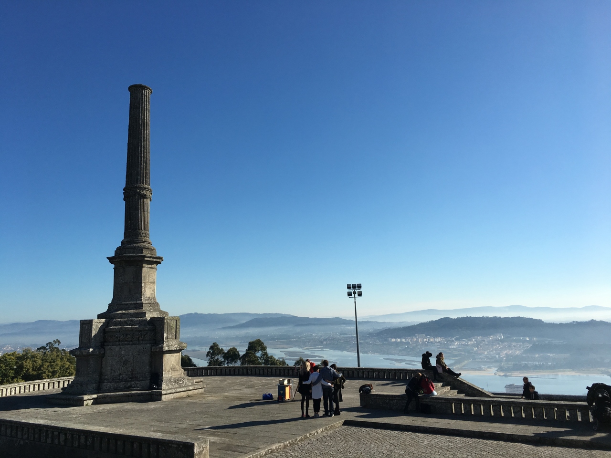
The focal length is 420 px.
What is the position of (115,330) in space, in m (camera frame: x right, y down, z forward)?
(-7.35, 3.95, 16.19)

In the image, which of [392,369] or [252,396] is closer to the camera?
[252,396]

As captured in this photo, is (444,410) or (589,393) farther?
(444,410)

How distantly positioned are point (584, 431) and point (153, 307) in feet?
49.2

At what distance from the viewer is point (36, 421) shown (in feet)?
30.3

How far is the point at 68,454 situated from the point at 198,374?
18.6 metres

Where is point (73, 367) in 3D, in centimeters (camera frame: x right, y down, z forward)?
(-2801, 1676, 5053)

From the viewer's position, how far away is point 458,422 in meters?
10.2

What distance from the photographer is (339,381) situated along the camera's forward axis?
11.6 metres

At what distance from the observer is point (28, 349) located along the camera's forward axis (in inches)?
1905

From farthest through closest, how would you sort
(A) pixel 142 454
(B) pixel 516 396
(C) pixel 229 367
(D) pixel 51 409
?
(C) pixel 229 367, (B) pixel 516 396, (D) pixel 51 409, (A) pixel 142 454

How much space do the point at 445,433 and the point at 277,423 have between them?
13.5 ft

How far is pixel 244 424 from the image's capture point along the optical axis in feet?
35.0

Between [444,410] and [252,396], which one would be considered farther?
[252,396]

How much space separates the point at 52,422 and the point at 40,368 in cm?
4044

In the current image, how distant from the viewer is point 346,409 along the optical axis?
12562 mm

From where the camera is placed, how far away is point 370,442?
28.6ft

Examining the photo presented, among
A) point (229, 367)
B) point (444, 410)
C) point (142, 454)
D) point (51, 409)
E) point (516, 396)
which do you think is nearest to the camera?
point (142, 454)

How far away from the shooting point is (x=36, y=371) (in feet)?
136

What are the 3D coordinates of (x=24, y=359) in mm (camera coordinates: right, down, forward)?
(-28270, 13116, 42000)

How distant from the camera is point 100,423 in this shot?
1119cm

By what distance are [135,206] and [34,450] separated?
36.0ft

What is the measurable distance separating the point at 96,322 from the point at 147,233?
4208 millimetres
